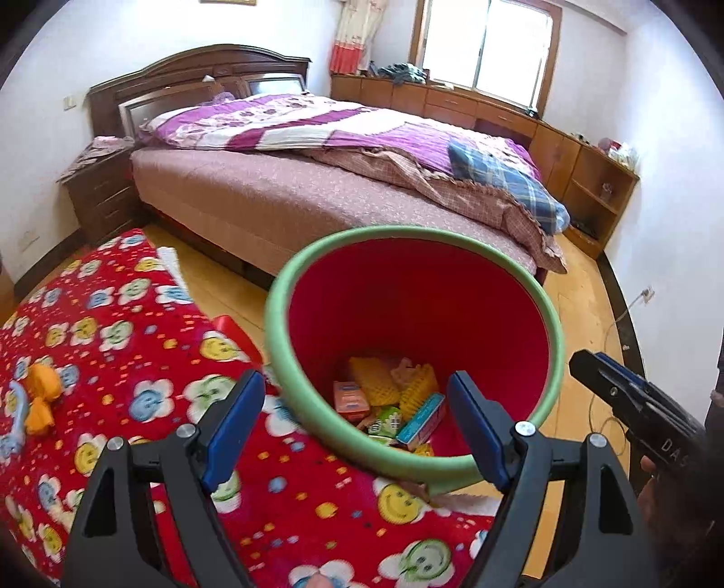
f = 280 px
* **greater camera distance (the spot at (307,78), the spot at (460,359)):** the spot at (307,78)
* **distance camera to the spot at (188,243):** 111.7 centimeters
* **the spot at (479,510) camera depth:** 15.4 centimeters
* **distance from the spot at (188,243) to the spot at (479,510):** 137.9 centimeters
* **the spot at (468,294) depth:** 30.1 centimeters
